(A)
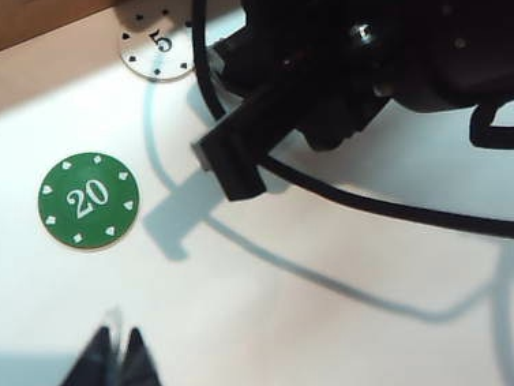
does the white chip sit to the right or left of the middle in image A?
left
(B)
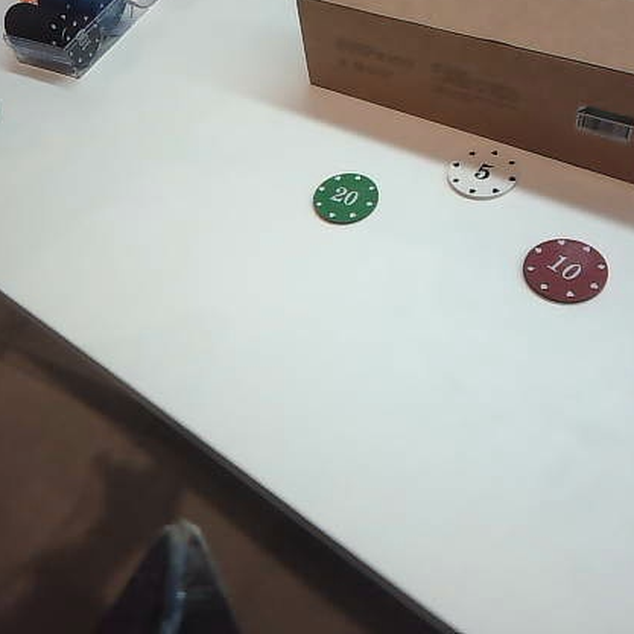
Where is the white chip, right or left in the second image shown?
right
